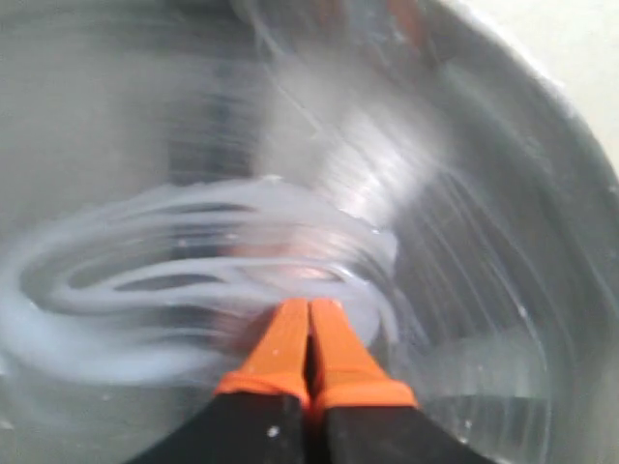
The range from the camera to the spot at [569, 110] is 115 mm.
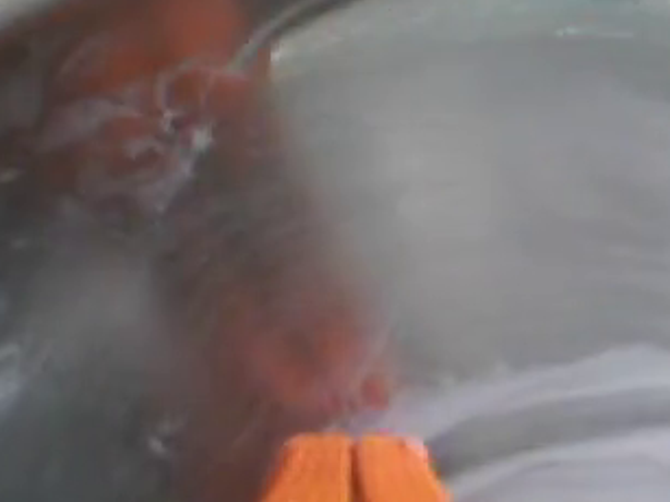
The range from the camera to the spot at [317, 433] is 119 mm.
